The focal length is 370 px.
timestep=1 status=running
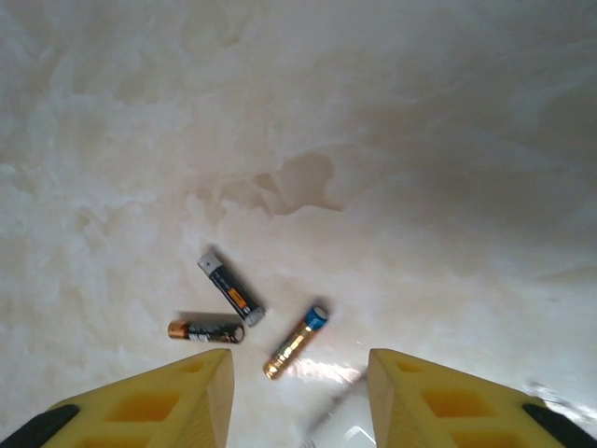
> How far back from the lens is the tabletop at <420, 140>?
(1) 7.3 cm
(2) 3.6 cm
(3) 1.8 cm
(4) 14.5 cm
4
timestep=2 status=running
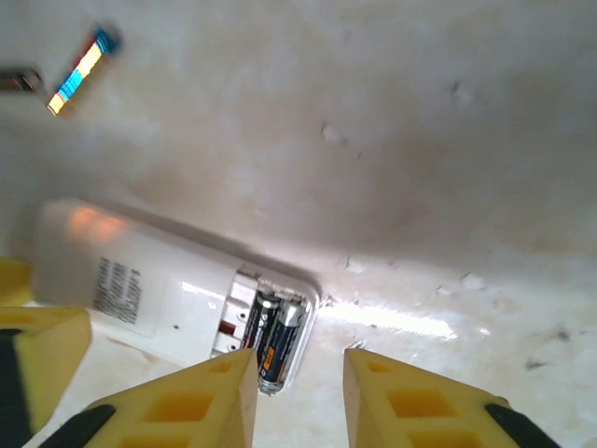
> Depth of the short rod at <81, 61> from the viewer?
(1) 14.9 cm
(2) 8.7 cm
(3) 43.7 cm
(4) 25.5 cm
1
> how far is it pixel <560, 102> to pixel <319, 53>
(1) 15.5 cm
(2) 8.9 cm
2
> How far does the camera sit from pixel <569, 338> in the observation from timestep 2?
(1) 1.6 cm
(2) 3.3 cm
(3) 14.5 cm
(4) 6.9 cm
3
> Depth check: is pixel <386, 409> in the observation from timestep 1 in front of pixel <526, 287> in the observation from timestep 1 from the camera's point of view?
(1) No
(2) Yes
2
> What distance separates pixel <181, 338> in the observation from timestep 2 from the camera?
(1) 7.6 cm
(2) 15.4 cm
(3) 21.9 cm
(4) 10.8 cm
2
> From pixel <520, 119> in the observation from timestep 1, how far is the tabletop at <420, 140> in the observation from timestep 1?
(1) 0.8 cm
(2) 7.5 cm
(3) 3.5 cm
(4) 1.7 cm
3
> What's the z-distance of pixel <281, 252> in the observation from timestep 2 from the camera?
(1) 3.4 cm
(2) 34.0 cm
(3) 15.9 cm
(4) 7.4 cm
3
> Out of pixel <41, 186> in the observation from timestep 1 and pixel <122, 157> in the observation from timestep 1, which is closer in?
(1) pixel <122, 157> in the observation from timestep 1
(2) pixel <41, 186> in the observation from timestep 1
1
